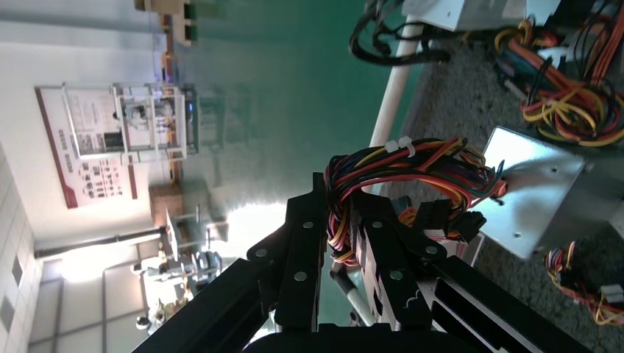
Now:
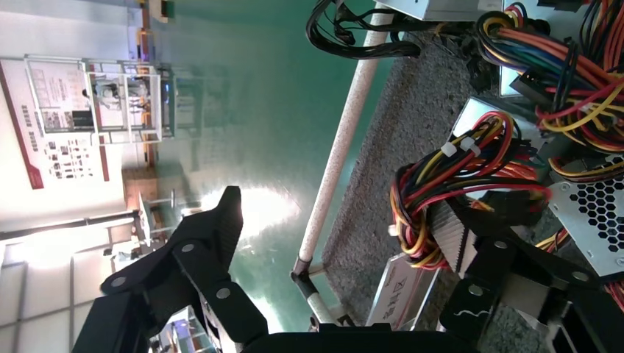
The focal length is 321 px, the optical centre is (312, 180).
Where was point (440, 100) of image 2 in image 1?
[469, 100]
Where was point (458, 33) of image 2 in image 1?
[484, 39]
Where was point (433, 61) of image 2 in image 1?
[461, 65]
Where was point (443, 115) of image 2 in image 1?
[473, 113]
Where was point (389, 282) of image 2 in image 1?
hidden
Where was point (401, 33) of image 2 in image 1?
[430, 42]
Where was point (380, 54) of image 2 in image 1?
[413, 62]
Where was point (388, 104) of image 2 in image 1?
[419, 107]
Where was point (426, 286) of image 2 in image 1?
hidden
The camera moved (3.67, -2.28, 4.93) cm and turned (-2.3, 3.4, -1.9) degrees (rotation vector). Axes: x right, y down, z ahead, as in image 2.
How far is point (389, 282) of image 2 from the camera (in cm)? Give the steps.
Match in image 1: hidden, so can't triangulate
Estimated depth ≈ 45.6 cm
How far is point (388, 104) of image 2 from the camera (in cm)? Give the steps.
Match in image 1: (419, 107)
Lens distortion: small
Corrected for the turn = (419, 107) rotated by (2.3, -3.4, 1.9) degrees = (402, 98)
Parallax in x = 402 − 388 = 14 px
Pixels from centre = 402 − 312 = 90 px
Depth = (focal length × move right − pixels from centre × move ahead) ÷ parallax = (321 × 3.67 − 90 × 4.93) ÷ 14 = (1178.07 − 443.7) ÷ 14 = 734.37 ÷ 14 = 52.5 cm
